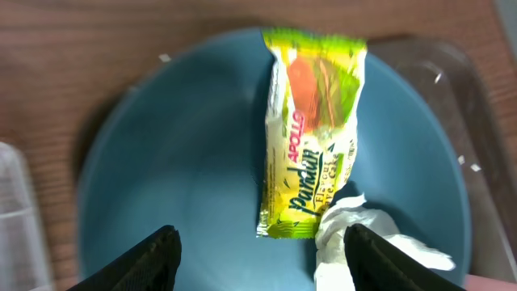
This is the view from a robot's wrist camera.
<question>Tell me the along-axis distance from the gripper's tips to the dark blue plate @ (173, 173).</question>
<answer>approximately 6.7 centimetres</answer>
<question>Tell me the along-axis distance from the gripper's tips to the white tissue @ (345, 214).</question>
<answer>approximately 6.0 centimetres</answer>
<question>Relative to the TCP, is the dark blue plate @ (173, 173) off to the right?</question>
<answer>no</answer>
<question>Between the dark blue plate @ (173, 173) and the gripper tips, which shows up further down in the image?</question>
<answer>the gripper tips</answer>
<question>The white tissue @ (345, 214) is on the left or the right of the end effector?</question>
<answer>right</answer>
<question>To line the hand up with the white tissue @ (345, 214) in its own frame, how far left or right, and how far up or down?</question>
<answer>right: 5.5 centimetres, down: 4.1 centimetres</answer>
